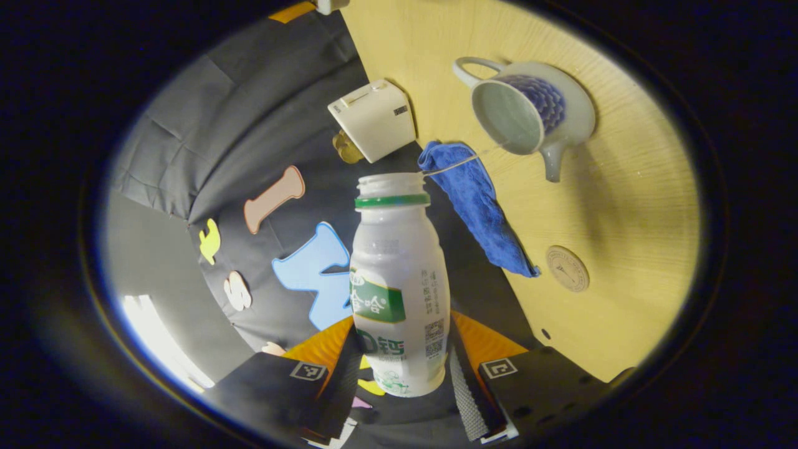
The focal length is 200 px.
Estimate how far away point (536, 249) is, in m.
0.319
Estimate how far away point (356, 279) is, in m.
0.090
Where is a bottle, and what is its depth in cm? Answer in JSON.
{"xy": [397, 265], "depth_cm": 8.3}
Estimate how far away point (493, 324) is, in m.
0.543
